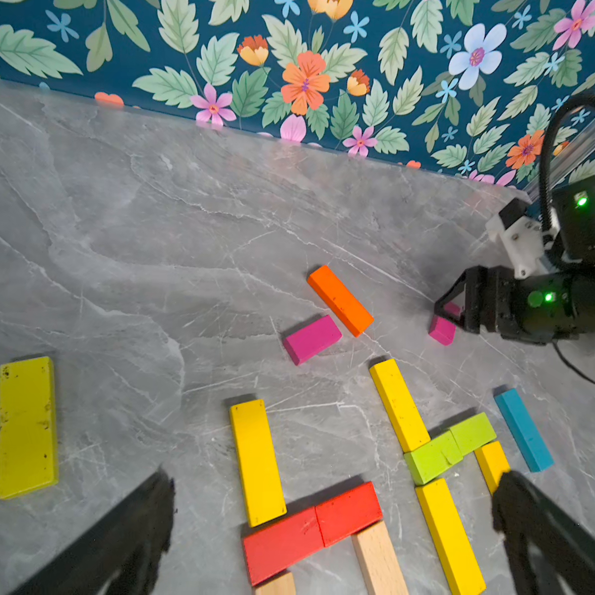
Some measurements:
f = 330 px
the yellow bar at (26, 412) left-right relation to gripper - left
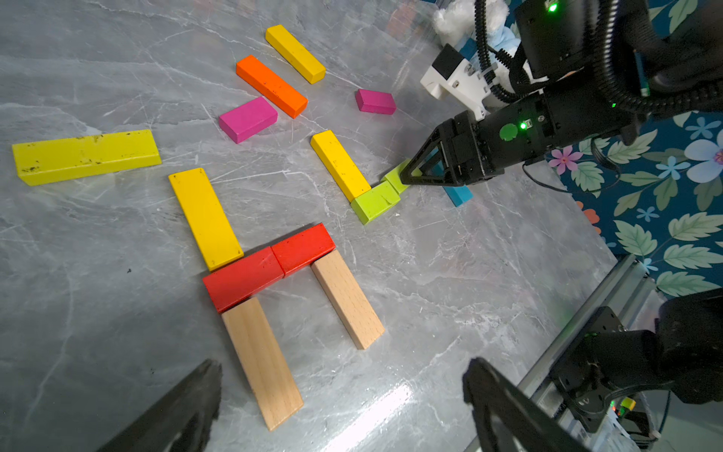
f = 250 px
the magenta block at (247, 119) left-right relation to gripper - left
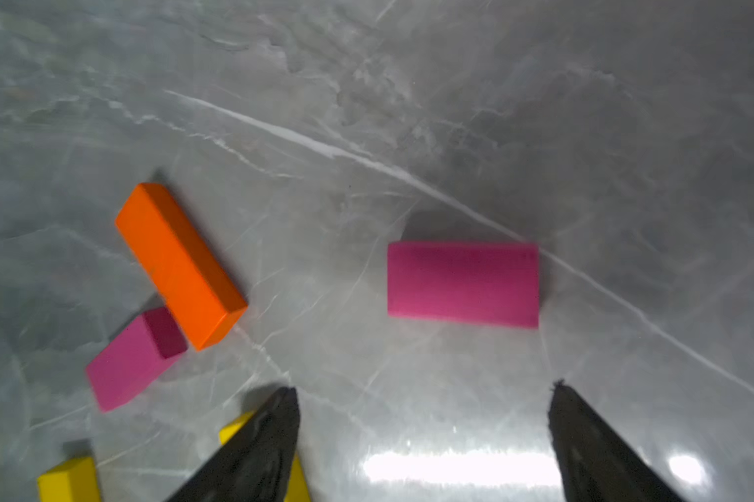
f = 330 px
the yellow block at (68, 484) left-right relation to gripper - left
